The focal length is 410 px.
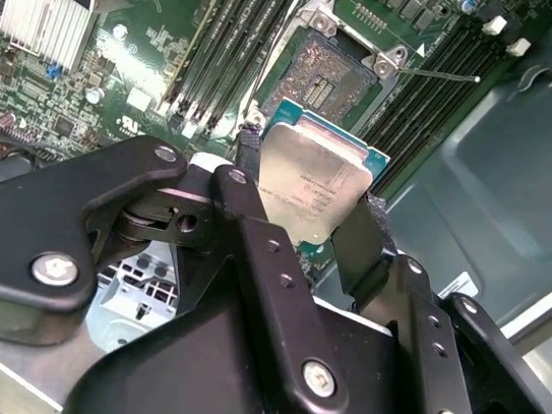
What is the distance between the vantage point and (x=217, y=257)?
0.092m

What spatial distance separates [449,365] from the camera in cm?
8.1

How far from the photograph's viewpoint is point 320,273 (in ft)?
1.100

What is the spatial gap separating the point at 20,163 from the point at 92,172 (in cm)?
25.5

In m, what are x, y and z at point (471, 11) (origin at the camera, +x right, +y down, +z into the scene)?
(0.111, -0.111, 0.230)

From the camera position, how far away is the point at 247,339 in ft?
0.231

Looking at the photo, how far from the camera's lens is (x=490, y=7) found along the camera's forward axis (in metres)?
0.222

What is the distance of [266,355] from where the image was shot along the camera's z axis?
0.211 feet

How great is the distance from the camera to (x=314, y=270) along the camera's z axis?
1.096 ft

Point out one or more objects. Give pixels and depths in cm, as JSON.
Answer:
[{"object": "socket", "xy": [332, 71], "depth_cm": 25.1}, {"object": "cpu", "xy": [313, 174], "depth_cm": 14.4}]

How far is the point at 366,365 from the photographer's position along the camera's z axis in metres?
0.079

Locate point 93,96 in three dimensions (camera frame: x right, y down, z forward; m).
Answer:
(-0.119, -0.072, 0.262)

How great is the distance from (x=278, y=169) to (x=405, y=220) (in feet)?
0.512

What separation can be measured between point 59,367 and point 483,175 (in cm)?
23.1

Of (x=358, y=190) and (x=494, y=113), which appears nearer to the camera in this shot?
(x=358, y=190)

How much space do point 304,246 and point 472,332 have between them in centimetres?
7.5

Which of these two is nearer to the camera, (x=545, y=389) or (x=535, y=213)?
(x=545, y=389)
